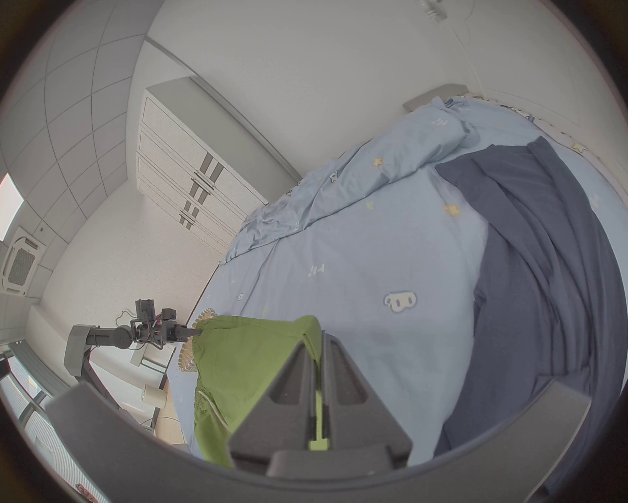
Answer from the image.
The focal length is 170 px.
Which is farther away in this picture, the point at (334, 169) or the point at (314, 149)?
=> the point at (314, 149)
What's the distance to the point at (398, 315) from the camera position?
=> 9.1 inches
Give the depth of the point at (425, 366) relative to the camera.
=> 6.3 inches
I'm wondering how far the point at (351, 266) is from the point at (408, 391).
=> 9.8 inches
Is the point at (351, 266) or the point at (305, 226) the nearer one?
=> the point at (351, 266)
Estimate how far the point at (334, 169) lies from the point at (425, 366) in the physical scene.
=> 25.3 inches
